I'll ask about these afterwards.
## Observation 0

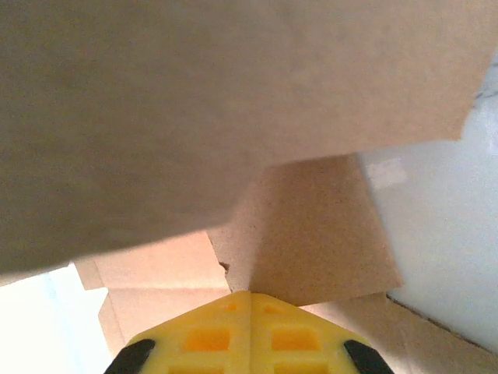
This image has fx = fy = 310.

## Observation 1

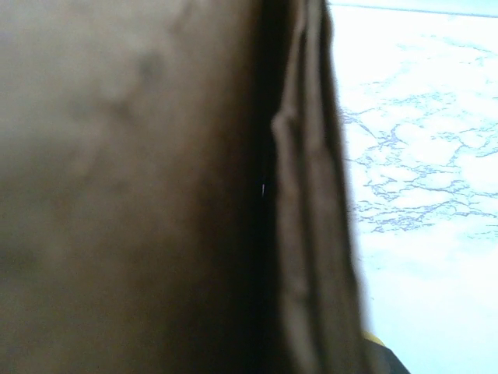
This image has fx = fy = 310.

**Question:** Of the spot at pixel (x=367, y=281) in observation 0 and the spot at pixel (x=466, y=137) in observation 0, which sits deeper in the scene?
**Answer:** the spot at pixel (x=367, y=281) in observation 0

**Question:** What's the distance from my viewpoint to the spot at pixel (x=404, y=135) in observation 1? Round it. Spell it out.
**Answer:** twenty-three centimetres

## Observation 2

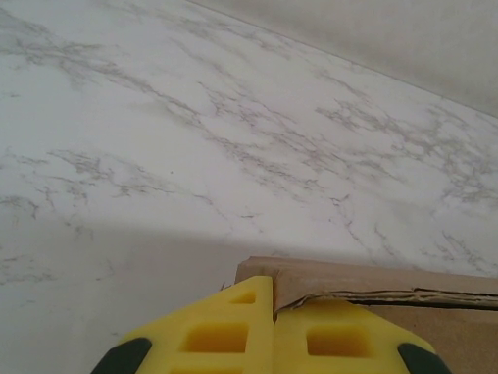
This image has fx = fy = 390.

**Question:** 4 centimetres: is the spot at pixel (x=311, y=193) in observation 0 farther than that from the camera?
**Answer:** yes

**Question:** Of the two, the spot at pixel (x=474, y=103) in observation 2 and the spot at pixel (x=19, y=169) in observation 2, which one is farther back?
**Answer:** the spot at pixel (x=474, y=103) in observation 2

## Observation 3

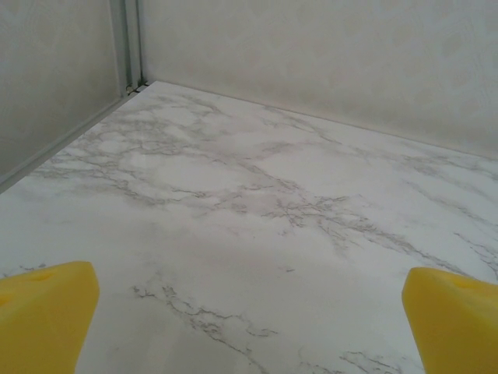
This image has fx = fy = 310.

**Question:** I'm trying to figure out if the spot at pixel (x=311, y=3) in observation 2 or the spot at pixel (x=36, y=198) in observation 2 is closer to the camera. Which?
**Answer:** the spot at pixel (x=36, y=198) in observation 2

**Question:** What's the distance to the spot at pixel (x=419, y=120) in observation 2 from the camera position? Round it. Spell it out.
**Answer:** fifty-nine centimetres

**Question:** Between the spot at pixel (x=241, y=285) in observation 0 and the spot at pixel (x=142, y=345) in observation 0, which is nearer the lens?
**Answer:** the spot at pixel (x=142, y=345) in observation 0

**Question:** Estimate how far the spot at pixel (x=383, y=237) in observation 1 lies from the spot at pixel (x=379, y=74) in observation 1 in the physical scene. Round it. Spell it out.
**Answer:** sixteen centimetres

